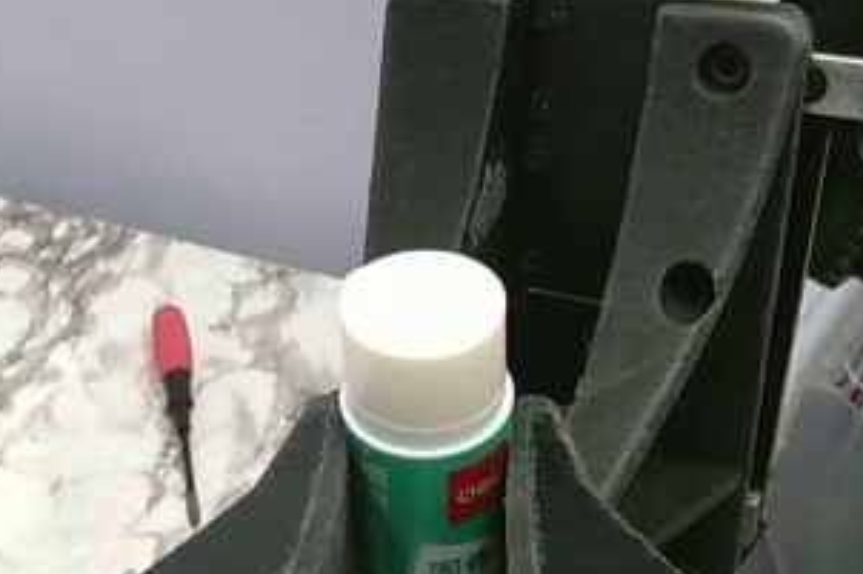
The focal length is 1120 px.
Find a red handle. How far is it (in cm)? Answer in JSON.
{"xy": [178, 412], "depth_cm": 66.3}
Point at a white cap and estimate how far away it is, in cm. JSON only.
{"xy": [424, 349], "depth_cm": 11.3}
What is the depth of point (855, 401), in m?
0.911
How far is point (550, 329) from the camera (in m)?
0.196
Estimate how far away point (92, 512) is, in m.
0.593
